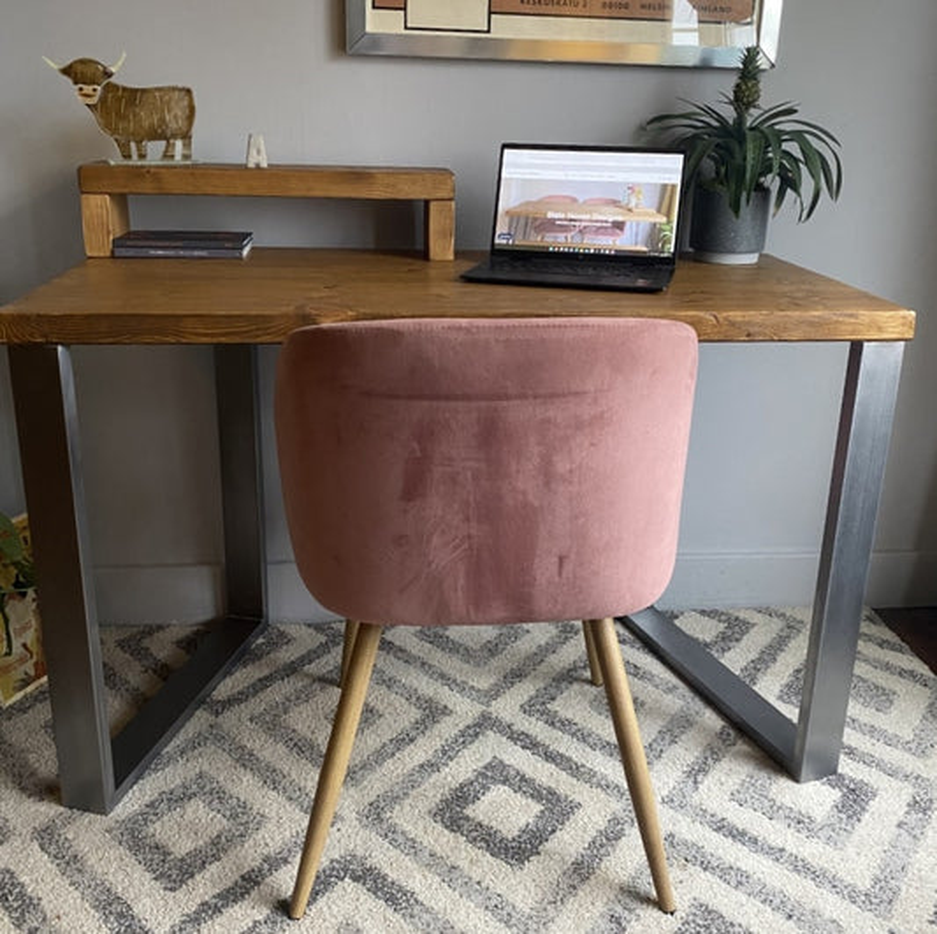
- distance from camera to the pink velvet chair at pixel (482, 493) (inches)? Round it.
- About 78 inches from the camera.
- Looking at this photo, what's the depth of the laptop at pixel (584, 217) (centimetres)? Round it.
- That's 254 centimetres.
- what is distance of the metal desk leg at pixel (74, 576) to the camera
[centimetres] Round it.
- Looks like 224 centimetres.
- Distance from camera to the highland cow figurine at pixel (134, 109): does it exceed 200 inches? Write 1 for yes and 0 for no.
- 0
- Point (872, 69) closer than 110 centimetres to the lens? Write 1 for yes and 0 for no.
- 0
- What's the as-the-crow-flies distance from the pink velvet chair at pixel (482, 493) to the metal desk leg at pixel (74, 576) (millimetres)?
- approx 679 millimetres
